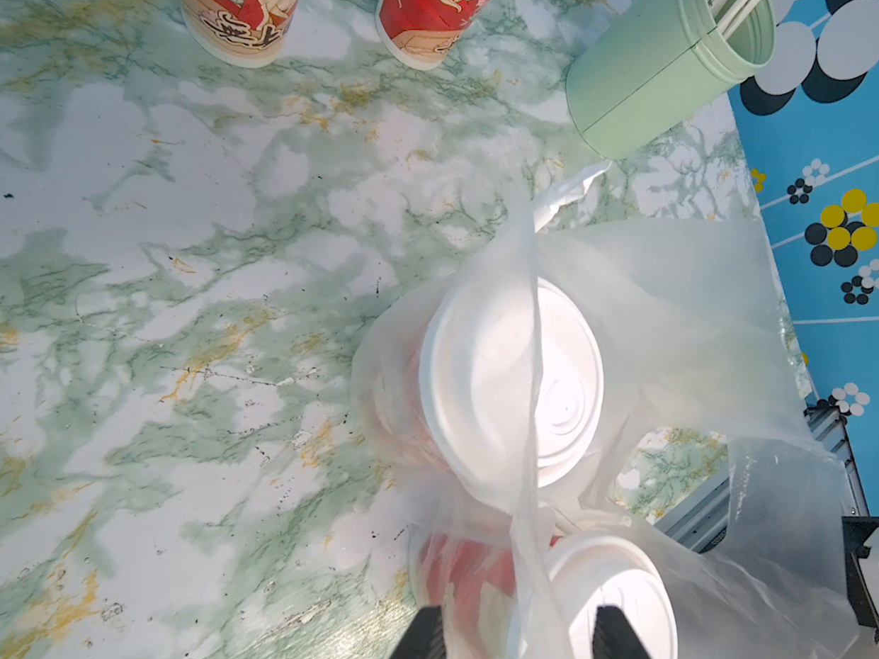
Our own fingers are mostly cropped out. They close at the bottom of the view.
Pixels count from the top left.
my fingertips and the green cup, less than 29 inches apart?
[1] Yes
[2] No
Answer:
1
